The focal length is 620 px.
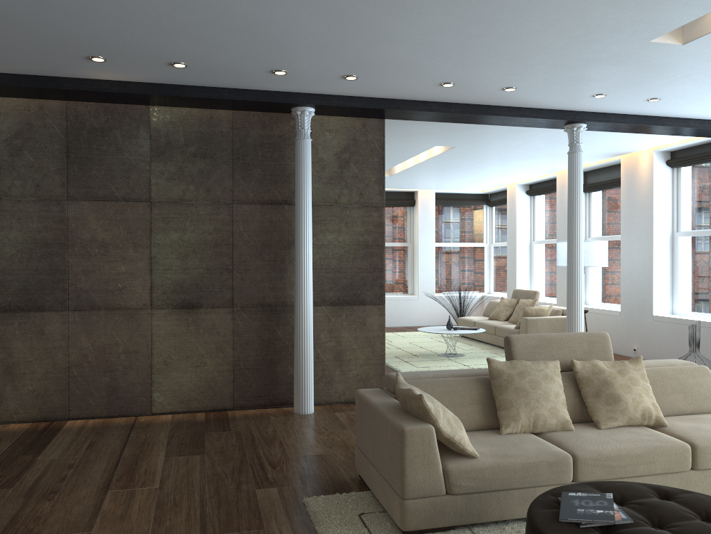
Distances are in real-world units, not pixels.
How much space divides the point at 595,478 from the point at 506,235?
34.7 ft

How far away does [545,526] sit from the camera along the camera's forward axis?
99.7 inches

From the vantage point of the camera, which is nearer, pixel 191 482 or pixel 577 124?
pixel 191 482

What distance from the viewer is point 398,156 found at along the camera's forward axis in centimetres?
910

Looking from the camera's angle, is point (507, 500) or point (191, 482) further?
point (191, 482)

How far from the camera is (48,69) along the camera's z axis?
195 inches

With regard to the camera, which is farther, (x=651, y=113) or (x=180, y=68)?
(x=651, y=113)

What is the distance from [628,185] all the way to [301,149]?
5718mm

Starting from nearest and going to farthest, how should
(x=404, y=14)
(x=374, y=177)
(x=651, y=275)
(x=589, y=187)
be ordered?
(x=404, y=14), (x=374, y=177), (x=651, y=275), (x=589, y=187)

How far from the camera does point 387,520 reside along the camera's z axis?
3389 mm

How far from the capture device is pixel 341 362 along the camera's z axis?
20.4 ft

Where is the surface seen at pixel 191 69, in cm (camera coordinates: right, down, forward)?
(-132, -160, 497)

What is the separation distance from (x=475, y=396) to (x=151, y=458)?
2.42 m

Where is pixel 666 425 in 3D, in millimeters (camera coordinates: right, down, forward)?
(1976, 1009, 3915)

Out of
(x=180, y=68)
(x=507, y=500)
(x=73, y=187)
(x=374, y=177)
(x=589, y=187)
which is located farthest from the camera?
(x=589, y=187)

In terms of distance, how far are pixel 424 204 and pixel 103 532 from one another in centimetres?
1110

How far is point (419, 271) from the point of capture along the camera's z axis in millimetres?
13607

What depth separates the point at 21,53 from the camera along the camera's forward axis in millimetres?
4586

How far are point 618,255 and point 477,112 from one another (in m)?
5.10

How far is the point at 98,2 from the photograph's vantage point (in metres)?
3.69

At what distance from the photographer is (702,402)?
14.0 feet

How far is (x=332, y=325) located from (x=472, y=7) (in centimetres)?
340

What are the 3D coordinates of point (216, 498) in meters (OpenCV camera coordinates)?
(-0.85, 1.41, 3.76)
